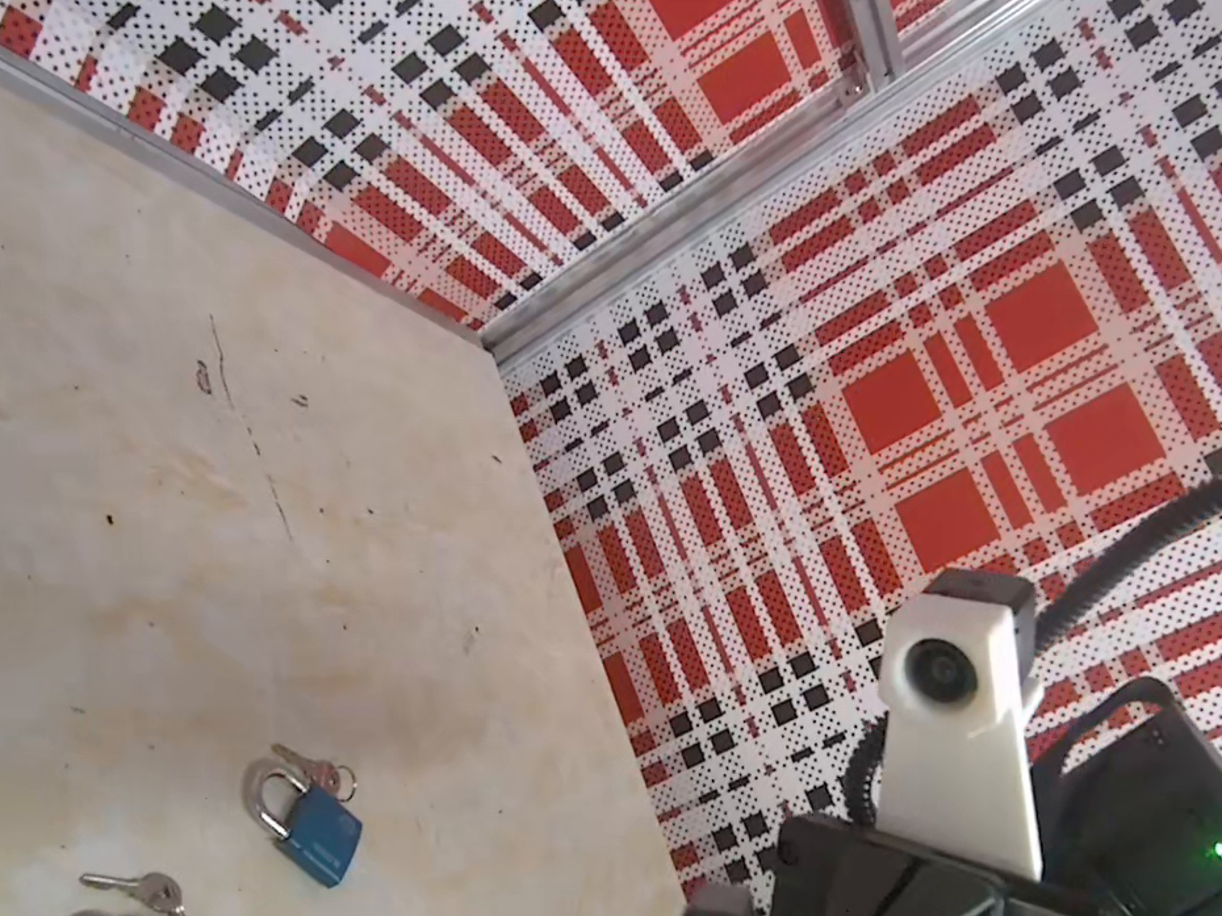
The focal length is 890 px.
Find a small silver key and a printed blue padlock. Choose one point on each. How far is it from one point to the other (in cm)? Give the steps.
Small silver key: pixel (154, 885), depth ≈ 37.0 cm
Printed blue padlock: pixel (312, 831), depth ≈ 43.8 cm
Offset in the image plane ≈ 3.7 cm
Depth offset = 43.8 - 37.0 = 6.8 cm
Total distance = √(offset in the image plane² + depth offset²) = √(3.7² + 6.8²) = 7.7 cm
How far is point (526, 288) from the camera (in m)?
0.907
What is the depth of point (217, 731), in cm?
43.0
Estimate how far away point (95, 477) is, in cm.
42.7
